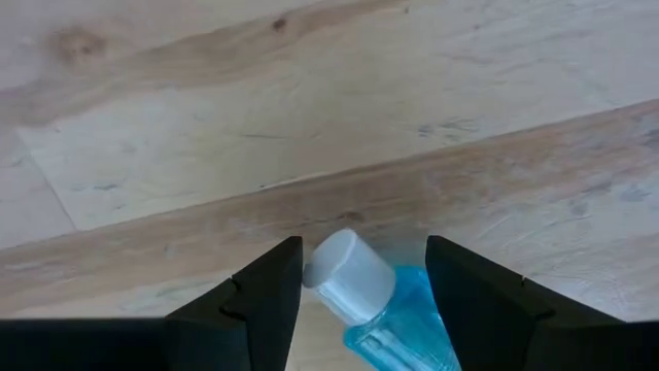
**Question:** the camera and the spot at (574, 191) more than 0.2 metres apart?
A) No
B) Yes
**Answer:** A) No

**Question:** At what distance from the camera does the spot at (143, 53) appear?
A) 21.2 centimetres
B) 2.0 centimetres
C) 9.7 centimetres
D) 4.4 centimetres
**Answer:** C) 9.7 centimetres

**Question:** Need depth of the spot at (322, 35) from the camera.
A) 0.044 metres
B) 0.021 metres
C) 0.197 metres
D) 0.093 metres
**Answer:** D) 0.093 metres

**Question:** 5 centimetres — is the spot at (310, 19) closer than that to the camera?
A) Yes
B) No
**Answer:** B) No

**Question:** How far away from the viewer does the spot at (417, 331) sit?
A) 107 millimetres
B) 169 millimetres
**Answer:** A) 107 millimetres

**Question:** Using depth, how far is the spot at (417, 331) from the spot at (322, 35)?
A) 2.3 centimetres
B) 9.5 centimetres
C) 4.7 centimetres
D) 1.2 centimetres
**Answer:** B) 9.5 centimetres

